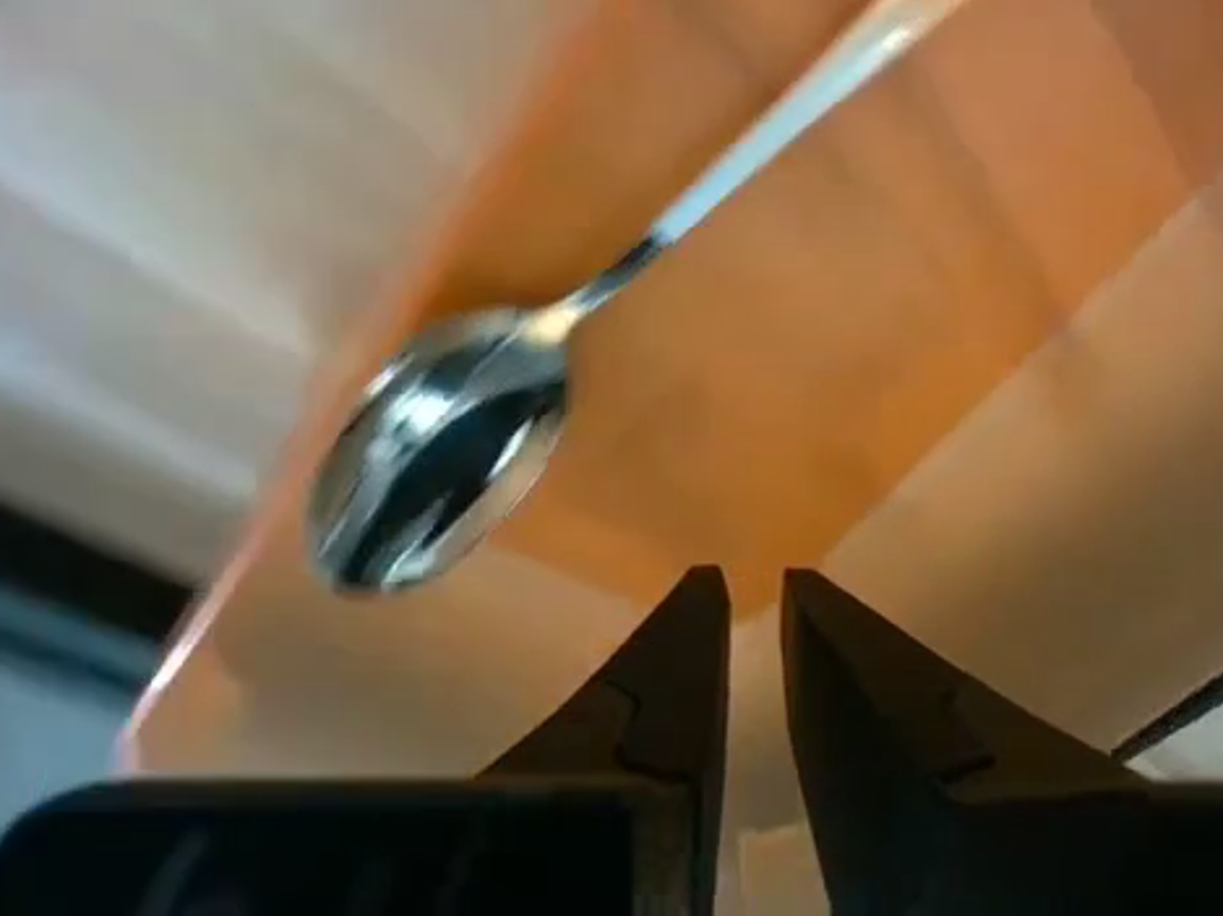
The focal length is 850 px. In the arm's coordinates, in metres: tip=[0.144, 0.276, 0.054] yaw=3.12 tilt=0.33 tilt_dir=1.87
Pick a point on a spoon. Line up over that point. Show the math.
Spoon: pixel (439, 460)
Where the gripper would land: (703, 369)
Gap right in the image ≈ -0.045 m
Gap up in the image ≈ 0.000 m
Image right, in the arm's axes = (cos(yaw), sin(yaw)) = (cos(3.12), sin(3.12)) = (-1.000, 0.022)
Image up, in the arm's axes = (-sin(yaw), cos(yaw)) = (-0.022, -1.000)
Move = gap right × image right + gap up × image up = -0.045 × (-1.000, 0.022) + 0.000 × (-0.022, -1.000) = (0.045, -0.001) m
Target = tip + move = (0.144, 0.276) + (0.045, -0.001) = (0.189, 0.275) m
Distance to move = √(0.045² + (-0.001)²) = 0.045 m
Lined up already (within 0.02 m)? 0.045 ≥ 0.02, so no
